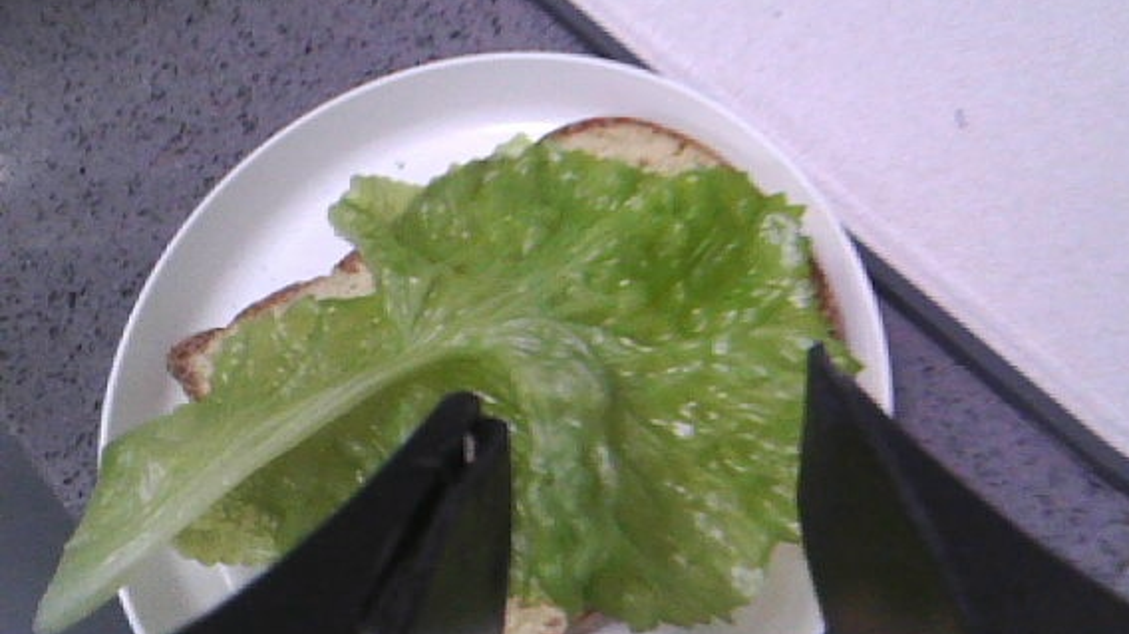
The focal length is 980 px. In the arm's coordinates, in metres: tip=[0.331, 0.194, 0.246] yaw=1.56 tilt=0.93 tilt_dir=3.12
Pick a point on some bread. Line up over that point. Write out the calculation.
Bread: at (541, 631)
Where the gripper would land: (649, 588)
Offset right in the image ≈ -0.022 m
Offset up in the image ≈ -0.002 m
Image right, in the arm's axes = (cos(yaw), sin(yaw)) = (cos(1.56), sin(1.56)) = (0.011, 1.000)
Image up, in the arm's axes = (-sin(yaw), cos(yaw)) = (-1.000, 0.011)
Move = offset right × image right + offset up × image up = -0.022 × (0.011, 1.000) + (-0.002) × (-1.000, 0.011) = (0.002, -0.022) m
Target = tip + move = (0.331, 0.194) + (0.002, -0.022) = (0.333, 0.172) m
Distance to move = √(0.002² + (-0.022)²) = 0.022 m
Lined up to begin with (within 0.02 m)? 0.022 ≥ 0.02, so no
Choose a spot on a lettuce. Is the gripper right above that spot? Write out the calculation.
Lettuce: at (625, 311)
Where the gripper would land: (649, 588)
Offset right in the image ≈ -0.004 m
Offset up in the image ≈ 0.060 m
Image right, in the arm's axes = (cos(yaw), sin(yaw)) = (cos(1.56), sin(1.56)) = (0.011, 1.000)
Image up, in the arm's axes = (-sin(yaw), cos(yaw)) = (-1.000, 0.011)
Move = offset right × image right + offset up × image up = -0.004 × (0.011, 1.000) + 0.060 × (-1.000, 0.011) = (-0.060, -0.003) m
Target = tip + move = (0.331, 0.194) + (-0.060, -0.003) = (0.271, 0.191) m
Distance to move = √((-0.060)² + (-0.003)²) = 0.060 m
Lined up (within 0.02 m)? 0.060 ≥ 0.02, so no
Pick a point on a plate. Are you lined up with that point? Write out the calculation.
Plate: at (259, 233)
Where the gripper would land: (649, 588)
Offset right in the image ≈ -0.102 m
Offset up in the image ≈ 0.098 m
Image right, in the arm's axes = (cos(yaw), sin(yaw)) = (cos(1.56), sin(1.56)) = (0.011, 1.000)
Image up, in the arm's axes = (-sin(yaw), cos(yaw)) = (-1.000, 0.011)
Move = offset right × image right + offset up × image up = -0.102 × (0.011, 1.000) + 0.098 × (-1.000, 0.011) = (-0.099, -0.101) m
Target = tip + move = (0.331, 0.194) + (-0.099, -0.101) = (0.232, 0.093) m
Distance to move = √((-0.099)² + (-0.101)²) = 0.141 m
Lined up (within 0.02 m)? 0.141 ≥ 0.02, so no
